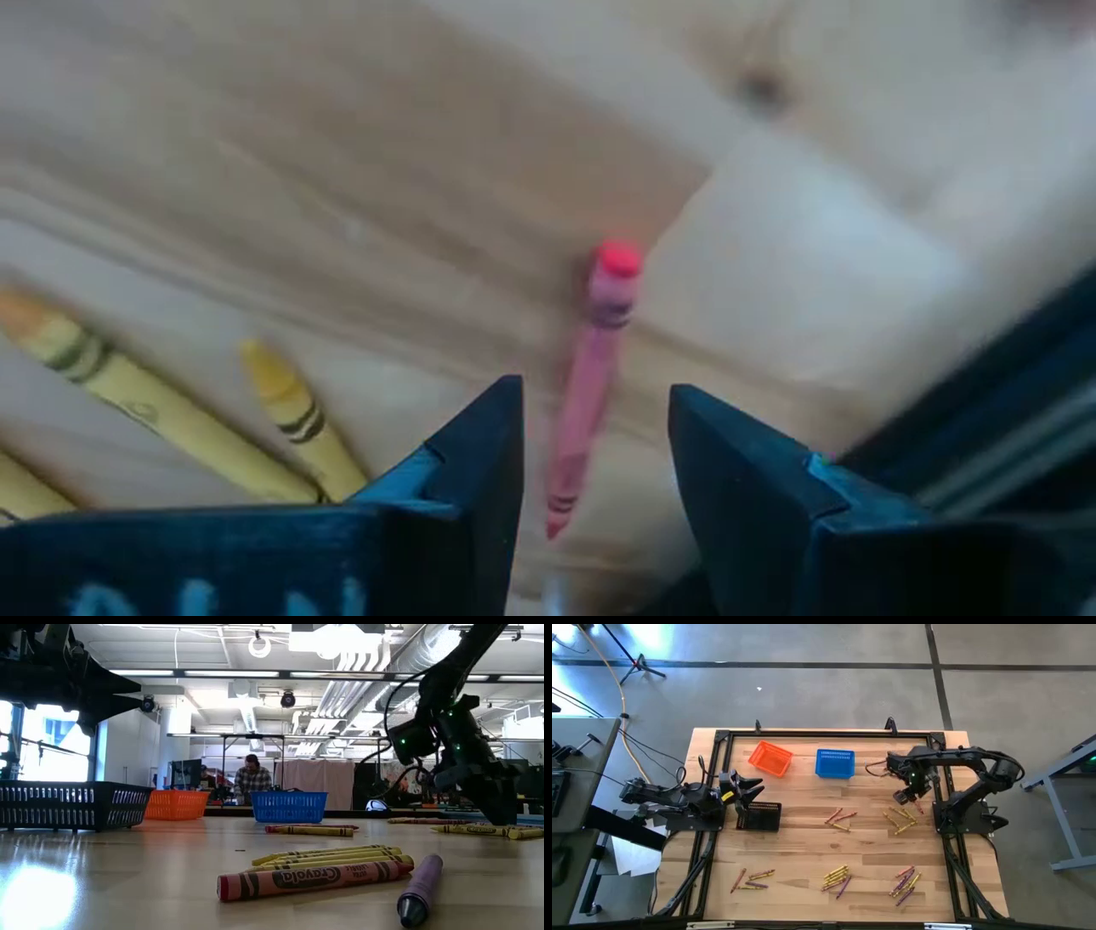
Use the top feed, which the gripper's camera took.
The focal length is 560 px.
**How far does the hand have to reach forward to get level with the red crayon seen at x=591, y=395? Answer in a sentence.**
The fingertips would come level with the red crayon seen at x=591, y=395 after a forward move of 9 mm.

